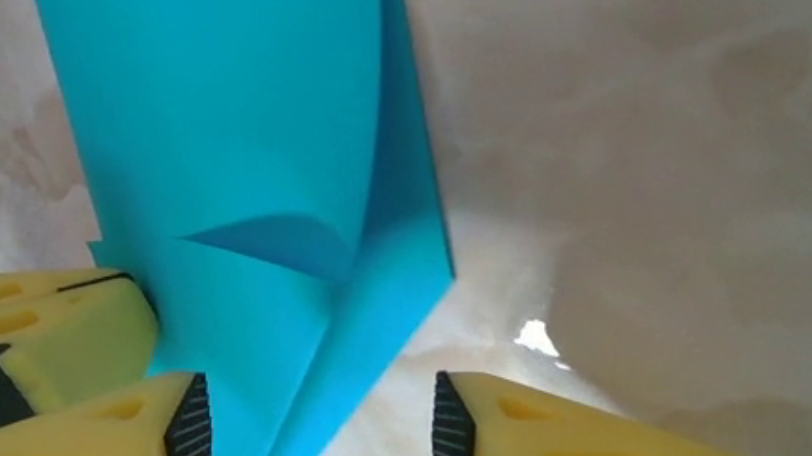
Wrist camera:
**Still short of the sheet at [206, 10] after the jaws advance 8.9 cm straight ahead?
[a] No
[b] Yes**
[a] No

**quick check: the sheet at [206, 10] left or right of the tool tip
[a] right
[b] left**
[b] left

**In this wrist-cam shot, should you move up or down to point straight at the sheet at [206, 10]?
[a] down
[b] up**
[b] up

